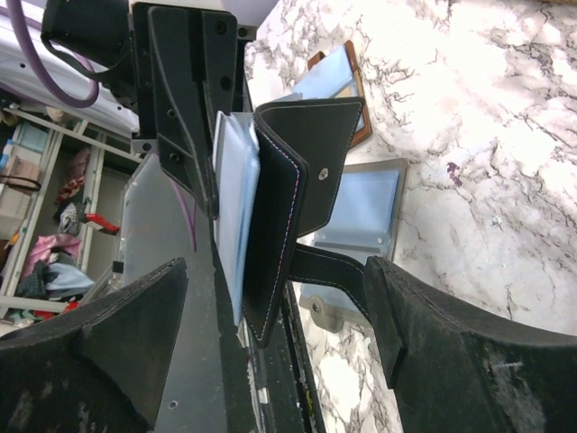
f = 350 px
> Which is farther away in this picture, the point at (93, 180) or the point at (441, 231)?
the point at (93, 180)
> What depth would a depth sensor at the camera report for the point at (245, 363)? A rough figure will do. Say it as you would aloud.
forty-two centimetres
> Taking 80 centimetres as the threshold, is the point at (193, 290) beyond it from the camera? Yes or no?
no
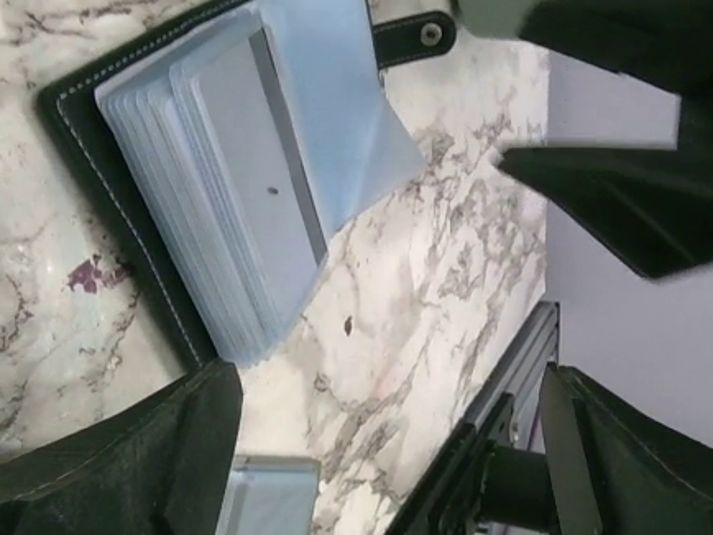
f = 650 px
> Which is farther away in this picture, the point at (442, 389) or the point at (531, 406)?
the point at (531, 406)
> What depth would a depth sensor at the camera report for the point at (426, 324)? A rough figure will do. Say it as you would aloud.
forty-one centimetres
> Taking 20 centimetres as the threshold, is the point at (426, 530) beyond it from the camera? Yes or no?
yes
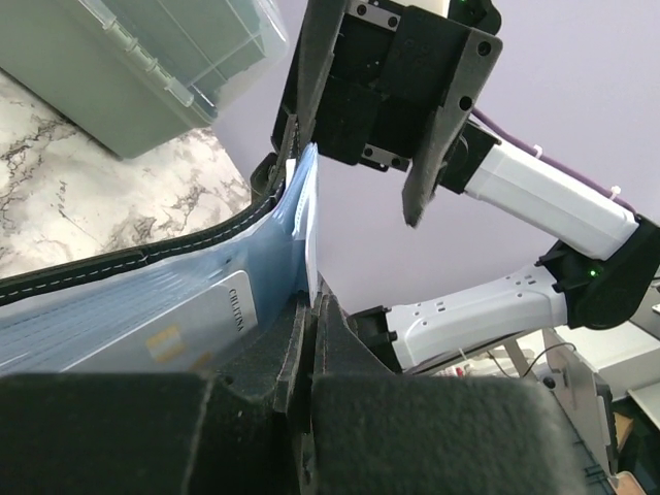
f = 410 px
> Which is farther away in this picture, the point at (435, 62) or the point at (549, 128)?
the point at (549, 128)
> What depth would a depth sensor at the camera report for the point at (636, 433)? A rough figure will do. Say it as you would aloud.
two hundred forty-five centimetres
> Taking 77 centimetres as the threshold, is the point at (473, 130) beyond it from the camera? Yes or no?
no
